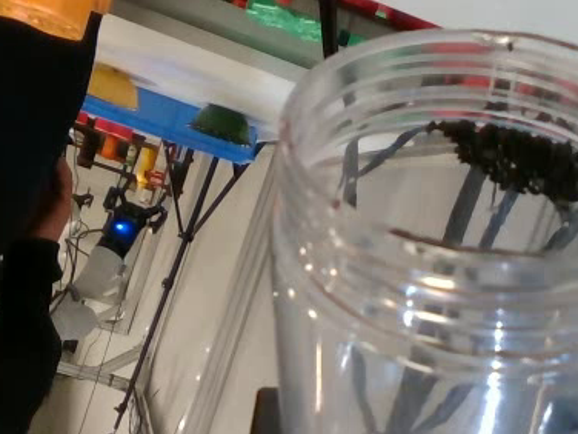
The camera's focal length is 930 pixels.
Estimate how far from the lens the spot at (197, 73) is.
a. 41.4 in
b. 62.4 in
b
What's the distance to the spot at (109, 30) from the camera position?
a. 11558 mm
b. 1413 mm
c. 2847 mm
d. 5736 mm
b
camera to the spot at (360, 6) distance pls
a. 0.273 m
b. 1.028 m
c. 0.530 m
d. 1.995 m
b
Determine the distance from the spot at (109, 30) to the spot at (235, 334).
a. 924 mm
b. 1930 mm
b
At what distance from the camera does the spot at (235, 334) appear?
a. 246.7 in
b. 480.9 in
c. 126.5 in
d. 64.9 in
c
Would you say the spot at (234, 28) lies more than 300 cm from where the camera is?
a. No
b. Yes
a
